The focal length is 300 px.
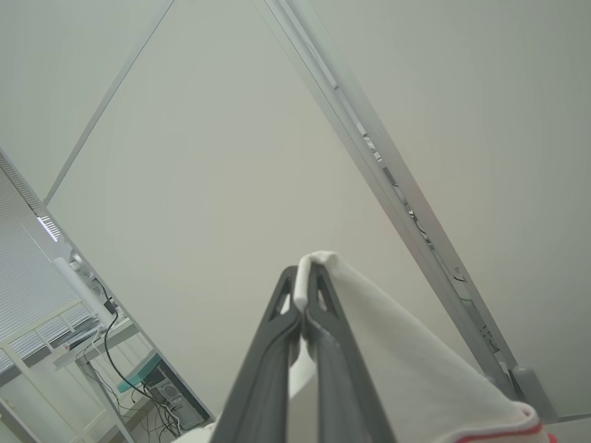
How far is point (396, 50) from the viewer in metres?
0.492

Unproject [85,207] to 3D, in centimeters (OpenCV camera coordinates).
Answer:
(-67.3, -4.7, 98.1)

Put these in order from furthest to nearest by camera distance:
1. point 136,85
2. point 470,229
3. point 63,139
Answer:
1. point 63,139
2. point 136,85
3. point 470,229

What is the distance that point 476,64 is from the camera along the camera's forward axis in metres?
0.453

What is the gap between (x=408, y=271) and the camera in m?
0.612

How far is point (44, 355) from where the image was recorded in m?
1.812

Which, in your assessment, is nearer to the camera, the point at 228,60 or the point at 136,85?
the point at 228,60

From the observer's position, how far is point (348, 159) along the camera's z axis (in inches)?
23.00

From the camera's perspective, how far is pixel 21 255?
5.960ft

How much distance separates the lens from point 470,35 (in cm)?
44.3

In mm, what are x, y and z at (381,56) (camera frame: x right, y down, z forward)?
(146, -277, 506)

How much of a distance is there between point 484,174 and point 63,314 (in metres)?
2.347

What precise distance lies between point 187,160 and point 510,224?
27.11 inches

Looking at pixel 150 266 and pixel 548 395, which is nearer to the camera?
pixel 548 395

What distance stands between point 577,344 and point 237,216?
721 mm

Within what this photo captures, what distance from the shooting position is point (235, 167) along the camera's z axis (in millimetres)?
696

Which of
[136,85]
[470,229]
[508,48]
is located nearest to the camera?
[508,48]

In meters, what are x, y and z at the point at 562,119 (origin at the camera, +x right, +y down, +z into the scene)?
(0.391, -0.150, 0.427)

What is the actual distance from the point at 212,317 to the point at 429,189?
0.702 m

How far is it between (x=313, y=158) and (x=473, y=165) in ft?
0.935

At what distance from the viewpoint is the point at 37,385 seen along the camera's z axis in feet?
5.799

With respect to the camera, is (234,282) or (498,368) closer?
(498,368)

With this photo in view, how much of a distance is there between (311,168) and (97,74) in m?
0.580
